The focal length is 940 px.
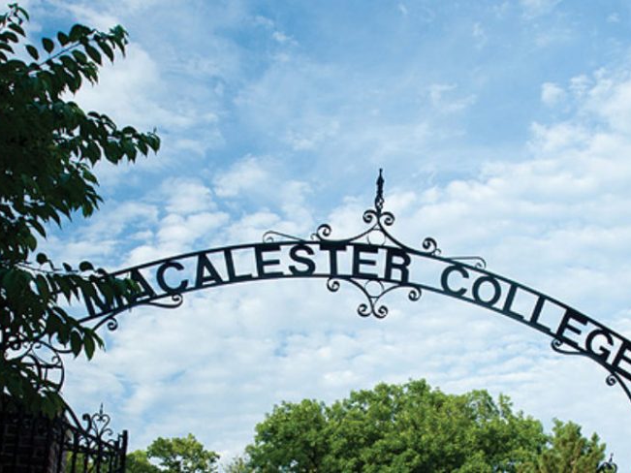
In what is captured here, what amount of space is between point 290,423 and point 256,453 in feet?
6.45

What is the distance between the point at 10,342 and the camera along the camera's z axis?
6.58 metres

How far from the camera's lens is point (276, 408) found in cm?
3553

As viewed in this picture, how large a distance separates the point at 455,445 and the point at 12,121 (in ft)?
97.0

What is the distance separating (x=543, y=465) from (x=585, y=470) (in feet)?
4.56

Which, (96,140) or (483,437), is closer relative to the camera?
(96,140)

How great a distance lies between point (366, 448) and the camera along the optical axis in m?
33.3

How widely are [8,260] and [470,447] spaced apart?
1175 inches

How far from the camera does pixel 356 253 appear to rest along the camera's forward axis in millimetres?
8000

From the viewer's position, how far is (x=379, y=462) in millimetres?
32927

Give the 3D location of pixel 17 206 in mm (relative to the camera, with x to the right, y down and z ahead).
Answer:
(-1791, -178, 5748)

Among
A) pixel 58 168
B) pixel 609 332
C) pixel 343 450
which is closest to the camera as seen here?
pixel 58 168

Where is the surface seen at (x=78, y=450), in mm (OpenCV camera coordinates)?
(-1792, 1616, 7183)

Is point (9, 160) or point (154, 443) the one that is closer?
point (9, 160)

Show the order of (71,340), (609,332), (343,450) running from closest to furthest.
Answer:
(71,340), (609,332), (343,450)

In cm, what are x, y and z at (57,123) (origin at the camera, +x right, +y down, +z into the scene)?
(-151, -66, 557)

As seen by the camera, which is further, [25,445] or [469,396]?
[469,396]

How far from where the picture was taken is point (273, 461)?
110 feet

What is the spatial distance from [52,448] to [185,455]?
32.4 metres

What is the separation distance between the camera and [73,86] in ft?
19.0

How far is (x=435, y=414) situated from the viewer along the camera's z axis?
113 feet

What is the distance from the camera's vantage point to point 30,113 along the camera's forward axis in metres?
5.31

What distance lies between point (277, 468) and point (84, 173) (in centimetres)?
2856
